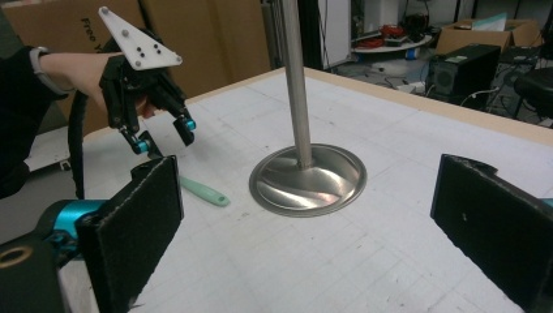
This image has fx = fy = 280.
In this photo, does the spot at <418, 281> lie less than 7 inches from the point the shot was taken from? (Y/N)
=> N.
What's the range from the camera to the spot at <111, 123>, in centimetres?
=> Roughly 34.4 centimetres.
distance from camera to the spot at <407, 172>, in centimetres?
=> Roughly 33.7 centimetres.
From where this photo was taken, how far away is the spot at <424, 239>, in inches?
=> Roughly 10.0 inches.
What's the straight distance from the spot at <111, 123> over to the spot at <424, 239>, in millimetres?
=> Roughly 365 millimetres.
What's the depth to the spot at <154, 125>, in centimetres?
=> Roughly 58.0 centimetres.
